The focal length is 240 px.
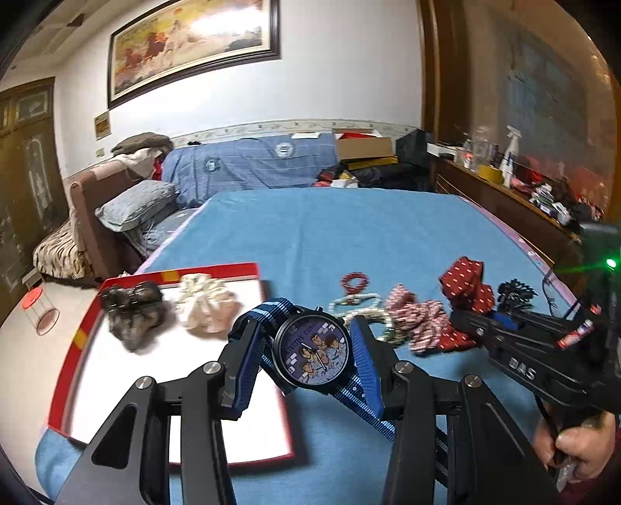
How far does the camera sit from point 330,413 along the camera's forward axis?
0.615ft

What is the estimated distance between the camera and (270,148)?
1603 millimetres

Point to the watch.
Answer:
[313, 356]

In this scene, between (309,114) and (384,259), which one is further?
(309,114)

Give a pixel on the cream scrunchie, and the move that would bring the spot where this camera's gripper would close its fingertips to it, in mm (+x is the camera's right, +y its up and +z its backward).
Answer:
(206, 307), offset (-115, -19, -118)

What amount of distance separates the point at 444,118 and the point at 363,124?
70.0 centimetres

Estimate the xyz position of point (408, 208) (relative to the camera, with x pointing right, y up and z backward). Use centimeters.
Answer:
(27.4, 14.2, -60.7)

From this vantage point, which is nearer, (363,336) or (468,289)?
(363,336)

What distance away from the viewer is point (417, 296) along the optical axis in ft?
1.051

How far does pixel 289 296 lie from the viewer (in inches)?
12.93

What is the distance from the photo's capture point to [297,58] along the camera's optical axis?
54.70 inches

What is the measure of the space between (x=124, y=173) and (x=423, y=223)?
6.491 ft

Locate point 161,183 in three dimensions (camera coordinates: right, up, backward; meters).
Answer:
(-1.168, 0.602, -1.565)

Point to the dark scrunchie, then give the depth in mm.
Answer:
(132, 315), 223 mm

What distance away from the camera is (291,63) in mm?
1421

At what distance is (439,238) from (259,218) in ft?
1.355

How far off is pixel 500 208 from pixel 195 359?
990 millimetres

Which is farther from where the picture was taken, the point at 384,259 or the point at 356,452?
the point at 384,259

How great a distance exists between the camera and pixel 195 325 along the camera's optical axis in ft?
0.803

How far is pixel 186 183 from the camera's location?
1652mm
